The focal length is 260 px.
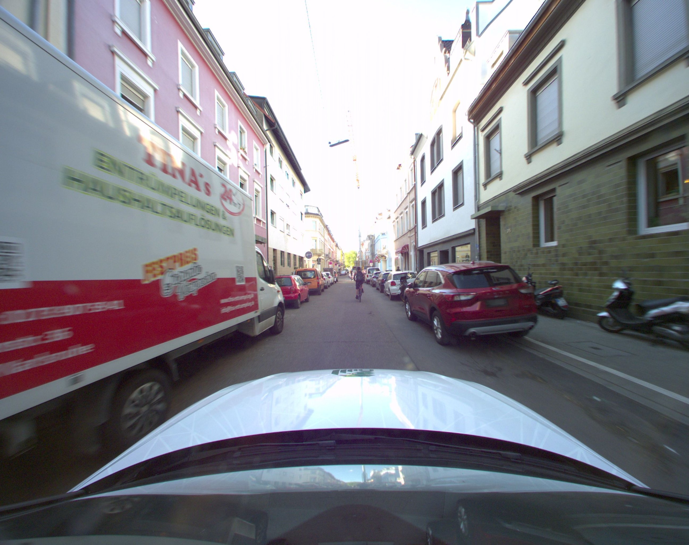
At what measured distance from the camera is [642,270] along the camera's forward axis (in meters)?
5.00

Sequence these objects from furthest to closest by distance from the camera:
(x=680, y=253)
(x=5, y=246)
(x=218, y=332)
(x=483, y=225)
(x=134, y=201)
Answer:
(x=483, y=225) > (x=680, y=253) > (x=218, y=332) > (x=134, y=201) > (x=5, y=246)

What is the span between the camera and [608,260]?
568 cm

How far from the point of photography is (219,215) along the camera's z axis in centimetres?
386

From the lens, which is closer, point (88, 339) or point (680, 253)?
point (88, 339)

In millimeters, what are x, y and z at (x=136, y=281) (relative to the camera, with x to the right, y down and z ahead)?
(-1905, 97, 2305)

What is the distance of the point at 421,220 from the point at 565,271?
47.5 ft

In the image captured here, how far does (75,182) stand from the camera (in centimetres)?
187

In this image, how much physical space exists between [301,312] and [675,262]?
9609 millimetres

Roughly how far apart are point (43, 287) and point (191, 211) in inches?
68.8

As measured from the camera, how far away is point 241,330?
5.42m

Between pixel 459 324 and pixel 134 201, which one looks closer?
pixel 134 201

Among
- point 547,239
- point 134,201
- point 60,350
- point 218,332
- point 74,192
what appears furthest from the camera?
point 547,239

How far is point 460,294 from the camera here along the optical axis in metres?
4.64

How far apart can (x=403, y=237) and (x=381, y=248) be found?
22.3m

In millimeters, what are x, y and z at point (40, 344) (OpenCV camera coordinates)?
(-1905, 446, 1592)

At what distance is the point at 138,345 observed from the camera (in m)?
2.28

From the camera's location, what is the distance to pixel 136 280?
2320 mm

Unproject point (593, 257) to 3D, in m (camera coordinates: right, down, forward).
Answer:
(5.70, -0.31, 6.02)

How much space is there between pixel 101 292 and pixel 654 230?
8514mm

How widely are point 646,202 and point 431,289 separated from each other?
4686 mm

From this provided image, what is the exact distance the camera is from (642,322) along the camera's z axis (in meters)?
4.46

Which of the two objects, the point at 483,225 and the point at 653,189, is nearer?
the point at 653,189
